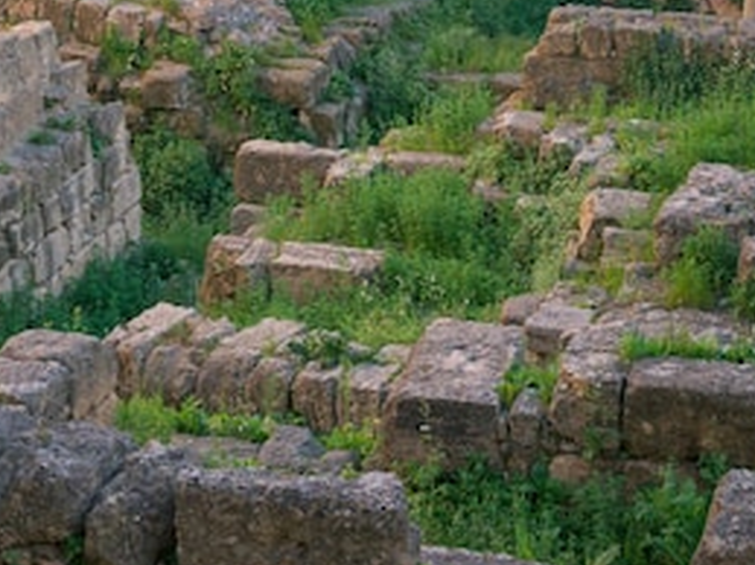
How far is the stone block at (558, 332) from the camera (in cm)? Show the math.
Opposite edges: (533, 357), (585, 305)
Physical size ≈ 34.2 cm
Size in pixels = √((585 - 533)² + (357 - 305)²) = 74 px
Focal length ≈ 2080 px
Distance from the camera = focal length · physical size / size in pixels = 2080 · 34.2 / 74 = 961.3 cm
